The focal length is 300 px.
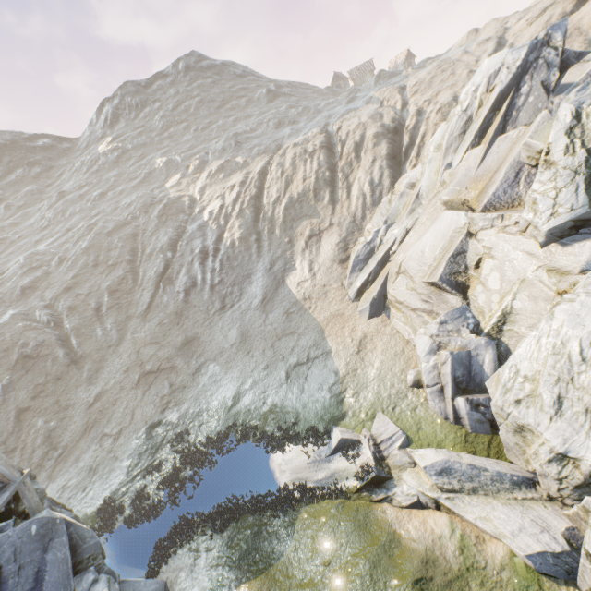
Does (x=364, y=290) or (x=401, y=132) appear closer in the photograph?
(x=364, y=290)

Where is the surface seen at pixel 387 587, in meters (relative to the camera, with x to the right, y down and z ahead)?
(2.57, 8.17, 8.26)

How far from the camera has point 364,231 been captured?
2545cm

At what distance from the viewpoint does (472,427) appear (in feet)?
38.1

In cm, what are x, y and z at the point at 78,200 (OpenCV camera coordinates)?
(-4159, -1818, 5675)

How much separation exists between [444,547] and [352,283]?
15.7 meters

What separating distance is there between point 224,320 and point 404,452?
58.6 feet

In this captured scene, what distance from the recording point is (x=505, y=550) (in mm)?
8148

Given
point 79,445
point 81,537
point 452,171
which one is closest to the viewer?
point 81,537

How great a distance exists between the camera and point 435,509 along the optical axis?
32.8 feet

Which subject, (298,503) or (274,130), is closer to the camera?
(298,503)

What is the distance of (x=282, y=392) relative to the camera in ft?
59.3

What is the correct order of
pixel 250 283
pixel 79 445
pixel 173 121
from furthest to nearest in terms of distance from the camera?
pixel 173 121 > pixel 250 283 > pixel 79 445

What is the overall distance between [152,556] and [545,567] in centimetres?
1430

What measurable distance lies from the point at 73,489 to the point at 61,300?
22.5 metres

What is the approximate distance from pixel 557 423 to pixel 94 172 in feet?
276

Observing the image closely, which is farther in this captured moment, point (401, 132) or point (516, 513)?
point (401, 132)

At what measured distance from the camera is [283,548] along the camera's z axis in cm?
1065

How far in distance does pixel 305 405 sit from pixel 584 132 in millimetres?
16649

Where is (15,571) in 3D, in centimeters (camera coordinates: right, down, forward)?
(-813, 799, 857)

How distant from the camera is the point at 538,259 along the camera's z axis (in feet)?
38.2

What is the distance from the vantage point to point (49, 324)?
3072cm

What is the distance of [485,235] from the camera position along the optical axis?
14.0m
